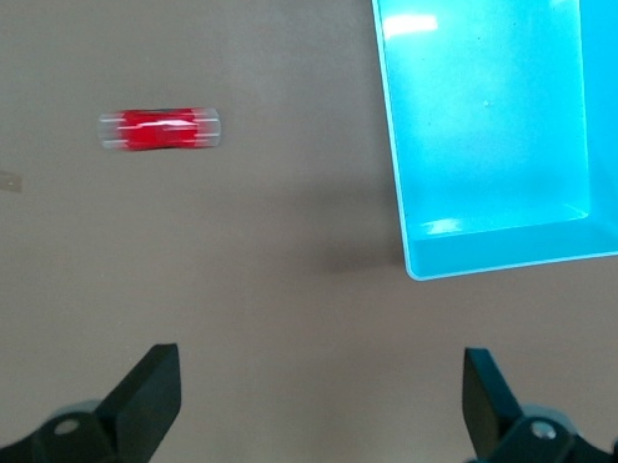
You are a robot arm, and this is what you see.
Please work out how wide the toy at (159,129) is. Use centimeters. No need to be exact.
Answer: About 4 cm.
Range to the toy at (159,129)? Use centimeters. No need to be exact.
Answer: Looks like 55 cm.
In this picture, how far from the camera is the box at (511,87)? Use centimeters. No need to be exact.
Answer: About 55 cm.
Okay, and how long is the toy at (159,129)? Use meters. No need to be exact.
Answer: I make the toy at (159,129) about 0.14 m.
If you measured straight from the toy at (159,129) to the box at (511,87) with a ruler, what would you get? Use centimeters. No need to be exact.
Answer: Roughly 40 cm in a straight line.
